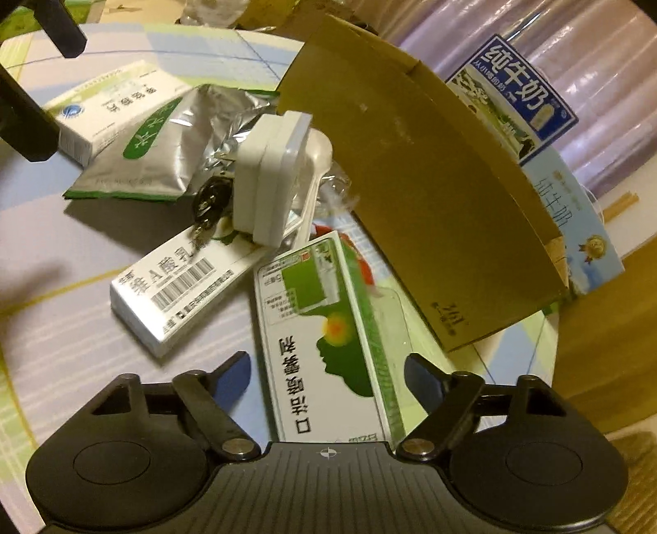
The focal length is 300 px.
### Has the white charger at pixel <270, 180> got more than 20 cm of space between it and the camera?
A: No B: Yes
A

### does point <117, 277> exceed 20 cm in distance from the camera
A: Yes B: No
B

### Which is farther away in this picture, the open cardboard box at pixel <431, 197> or point <287, 359>?
A: the open cardboard box at pixel <431, 197> B: point <287, 359>
A

### Ranking the green-and-white box at pixel <328, 328> and point <292, 85> by distance from the camera, which comes out farther?
A: the green-and-white box at pixel <328, 328> B: point <292, 85>
B

### Need depth of the barcoded white box at pixel <177, 291> from the camera.
A: 6.0 cm B: 13.2 cm C: 2.8 cm D: 29.0 cm
B

### Estimate depth: point <272, 33>.
A: 34.8 cm B: 21.6 cm C: 89.7 cm D: 55.8 cm
C

### Need to know the nearer one: point <486, 139> or point <393, 414>.
A: point <393, 414> B: point <486, 139>
A

